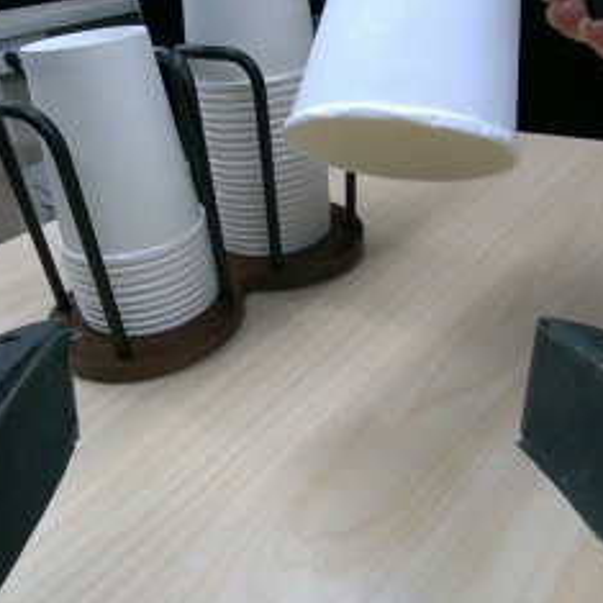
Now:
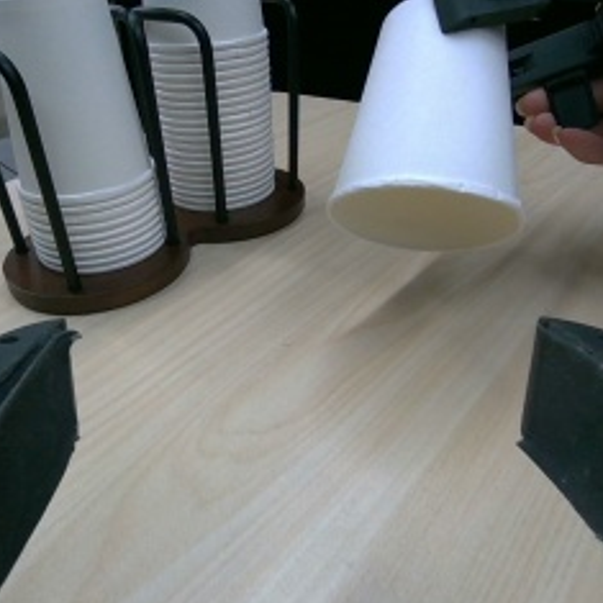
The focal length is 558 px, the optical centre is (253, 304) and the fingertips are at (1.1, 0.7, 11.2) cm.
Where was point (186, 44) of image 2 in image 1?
[235, 82]
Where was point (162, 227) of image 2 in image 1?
[214, 279]
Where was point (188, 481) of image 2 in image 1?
[267, 600]
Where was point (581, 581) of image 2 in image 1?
out of view
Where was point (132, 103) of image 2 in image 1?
[179, 151]
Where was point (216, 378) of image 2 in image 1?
[287, 463]
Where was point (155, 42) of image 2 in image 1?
[202, 81]
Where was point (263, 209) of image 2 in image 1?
[320, 251]
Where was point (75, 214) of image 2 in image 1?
[122, 275]
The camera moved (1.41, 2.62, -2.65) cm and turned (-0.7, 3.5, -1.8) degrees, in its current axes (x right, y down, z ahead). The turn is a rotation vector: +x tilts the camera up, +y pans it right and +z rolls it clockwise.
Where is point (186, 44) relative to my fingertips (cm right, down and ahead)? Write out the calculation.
Match in image 1: (235, 82)
Lens distortion: small
With the camera's turn undone = (235, 82) rotated by (0.7, -3.5, 1.8) degrees = (208, 72)
Shift in y = 72 - 44 = 28 px
Pixels from centre = 72 - 304 = -232 px
Depth = (focal length · move down - pixels from centre · move ahead) / shift = (558 · 2.62 - (-232) · (-2.65)) / 28 = (1461.96 - 614.8) / 28 = 847.16 / 28 = 30.3 cm
Right of the camera = (x - centre x) · depth / focal length = (186 - 253) · 30.3 / 558 = -3.6 cm
Down from the camera = (y - centre y) · depth / focal length = (44 - 304) · 30.3 / 558 = -14.1 cm
From the fingertips = (right, down, depth) - fingertips = (-3.6, -14.1, 30.3) - (1.1, 0.7, 11.2) = (-4.7, -14.8, 19.1) cm
Would the fingertips close on that exact spot? no
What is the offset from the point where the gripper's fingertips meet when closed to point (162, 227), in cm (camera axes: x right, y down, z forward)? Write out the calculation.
Match in image 1: (214, 279)
Lens distortion: small
With the camera's turn undone = (214, 279) rotated by (0.7, -3.5, 1.8) degrees = (180, 270)
Shift in y = 270 - 227 = 43 px
Pixels from centre = 270 - 304 = -34 px
Depth = (focal length · move down - pixels from centre · move ahead) / shift = (558 · 2.62 - (-34) · (-2.65)) / 43 = (1461.96 - 90.1) / 43 = 1371.86 / 43 = 31.9 cm
Right of the camera = (x - centre x) · depth / focal length = (162 - 253) · 31.9 / 558 = -5.2 cm
Down from the camera = (y - centre y) · depth / focal length = (227 - 304) · 31.9 / 558 = -4.4 cm
From the fingertips = (right, down, depth) - fingertips = (-5.2, -4.4, 31.9) - (1.1, 0.7, 11.2) = (-6.3, -5.1, 20.7) cm
Would the fingertips close on that exact spot? no
